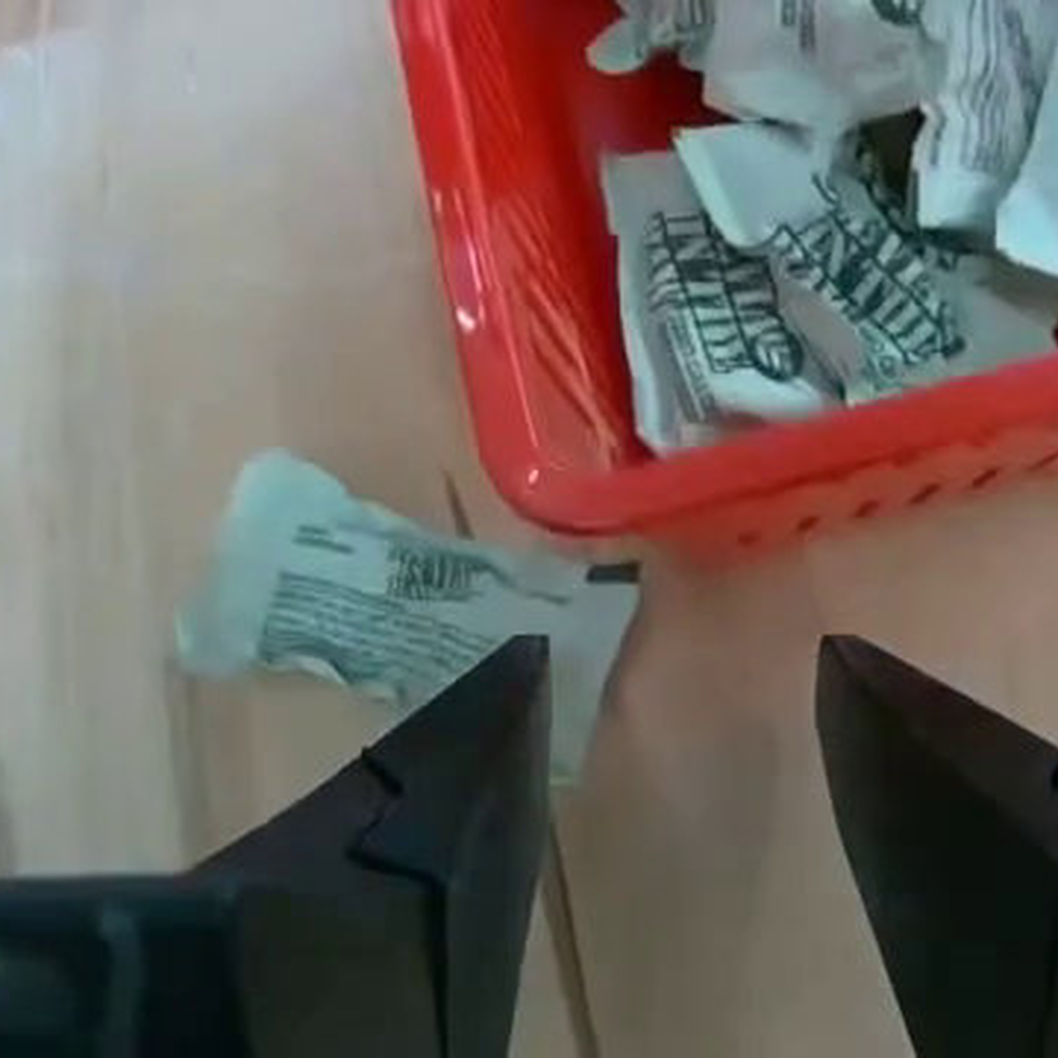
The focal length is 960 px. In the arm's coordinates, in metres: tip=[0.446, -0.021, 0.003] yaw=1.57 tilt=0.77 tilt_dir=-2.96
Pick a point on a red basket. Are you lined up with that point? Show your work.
Red basket: at (915, 324)
Spot straight below the gripper: (705, 687)
Offset right in the picture ≈ 0.028 m
Offset up in the picture ≈ 0.041 m
Picture right, in the arm's axes = (cos(yaw), sin(yaw)) = (cos(1.57), sin(1.57)) = (0.001, 1.000)
Picture up, in the arm's axes = (-sin(yaw), cos(yaw)) = (-1.000, 0.001)
Move = offset right · picture right + offset up · picture up = 0.028 · (0.001, 1.000) + 0.041 · (-1.000, 0.001) = (-0.041, 0.028) m
Target = tip + move = (0.446, -0.021) + (-0.041, 0.028) = (0.405, 0.007) m
Length of the move = √((-0.041)² + 0.028²) = 0.050 m
Lined up (within 0.02 m)? 0.050 ≥ 0.02, so no
